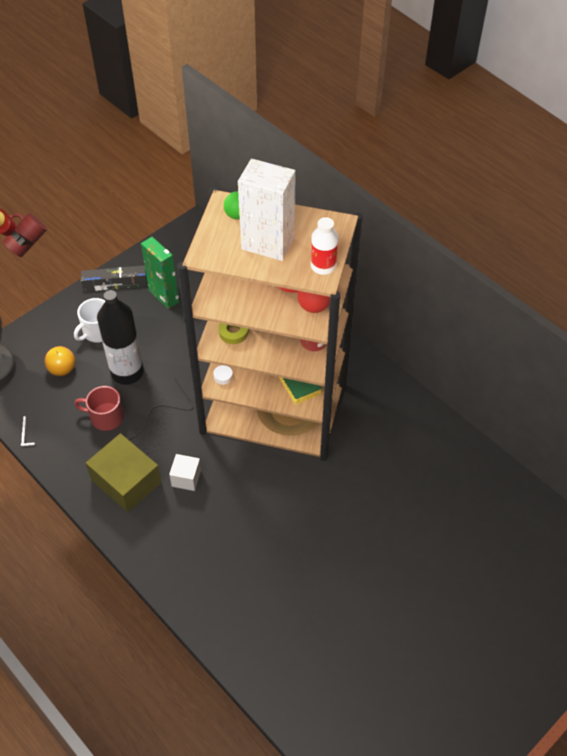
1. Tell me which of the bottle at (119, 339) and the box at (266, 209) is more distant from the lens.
It's the bottle.
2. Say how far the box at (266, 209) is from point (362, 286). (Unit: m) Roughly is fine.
I get 0.7 meters.
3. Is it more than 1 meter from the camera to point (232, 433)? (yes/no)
Yes
